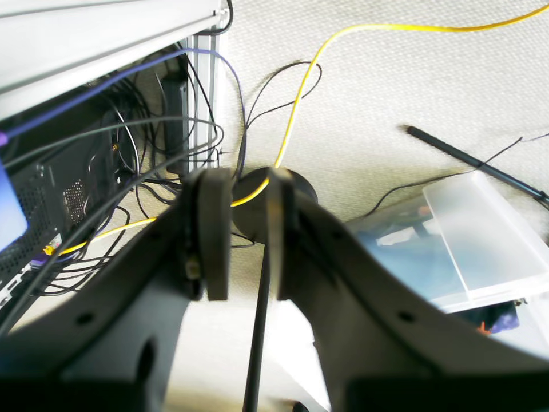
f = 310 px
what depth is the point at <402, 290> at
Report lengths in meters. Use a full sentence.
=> The photo places the point at <402, 290> at a depth of 0.067 m.
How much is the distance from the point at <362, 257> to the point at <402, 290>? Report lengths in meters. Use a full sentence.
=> Measured in 3D, the distance from the point at <362, 257> to the point at <402, 290> is 0.013 m.
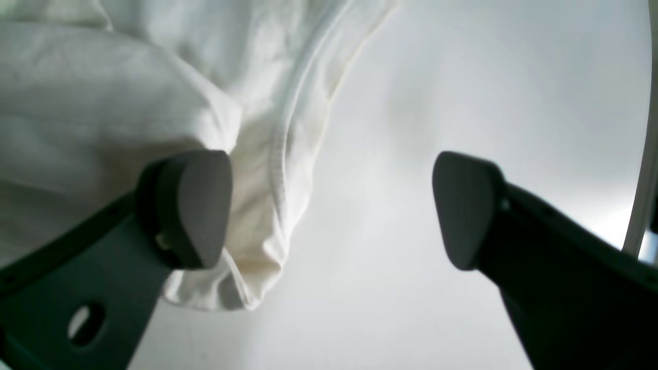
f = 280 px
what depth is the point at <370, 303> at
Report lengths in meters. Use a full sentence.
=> The photo places the point at <370, 303> at a depth of 0.222 m.
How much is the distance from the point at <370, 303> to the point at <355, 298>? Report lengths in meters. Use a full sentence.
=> Measured in 3D, the distance from the point at <370, 303> to the point at <355, 298> is 0.015 m.
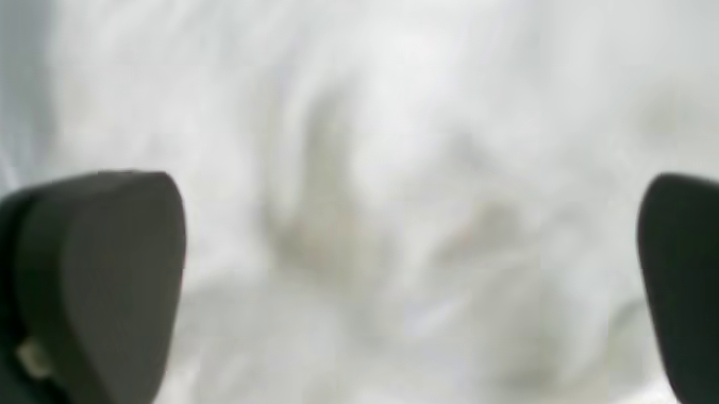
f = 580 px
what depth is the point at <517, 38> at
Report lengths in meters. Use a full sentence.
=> The photo places the point at <517, 38> at a depth of 0.180 m.
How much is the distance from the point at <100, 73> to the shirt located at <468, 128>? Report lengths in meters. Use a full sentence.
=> Measured in 3D, the distance from the point at <100, 73> to the shirt located at <468, 128> is 0.125 m.
